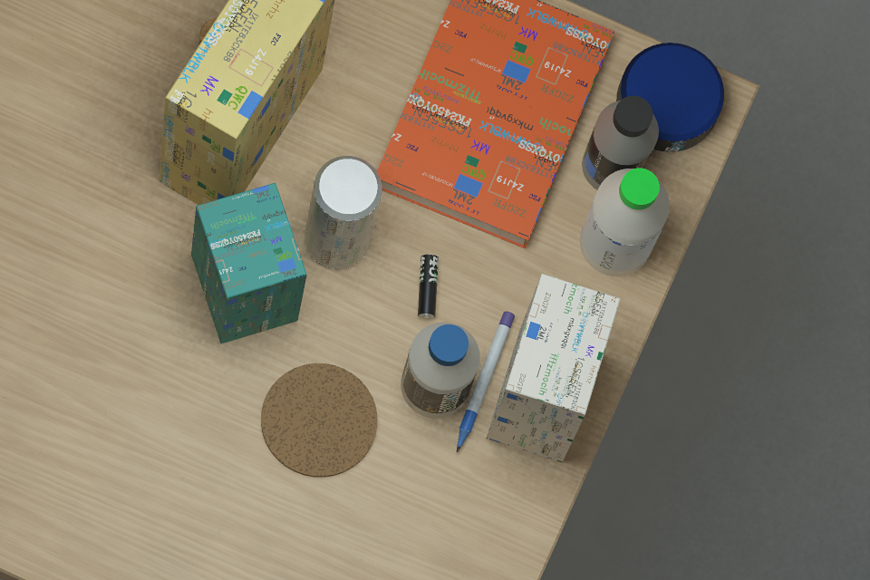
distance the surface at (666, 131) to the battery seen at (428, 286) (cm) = 23
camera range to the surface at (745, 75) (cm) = 422
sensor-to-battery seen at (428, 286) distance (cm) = 314
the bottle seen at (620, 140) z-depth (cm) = 310
